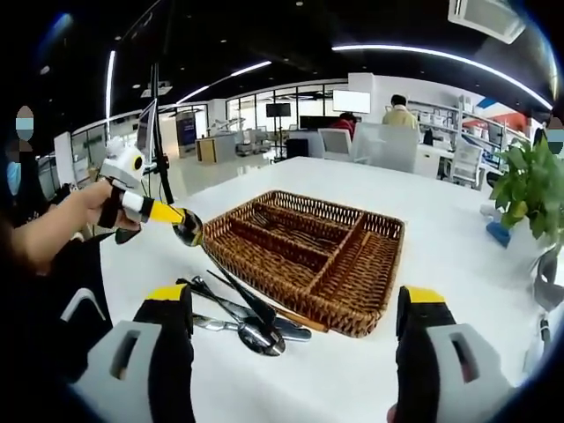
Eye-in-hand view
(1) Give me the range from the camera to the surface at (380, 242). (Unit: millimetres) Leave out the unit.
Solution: 352
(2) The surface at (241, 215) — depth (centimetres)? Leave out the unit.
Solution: 43.0
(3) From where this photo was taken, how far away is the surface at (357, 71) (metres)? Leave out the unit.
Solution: 3.834
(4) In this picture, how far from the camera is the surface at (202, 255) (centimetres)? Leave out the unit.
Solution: 34.2
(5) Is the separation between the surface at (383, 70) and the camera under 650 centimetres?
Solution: Yes
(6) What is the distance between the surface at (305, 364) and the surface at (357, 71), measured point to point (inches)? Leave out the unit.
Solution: 218.4
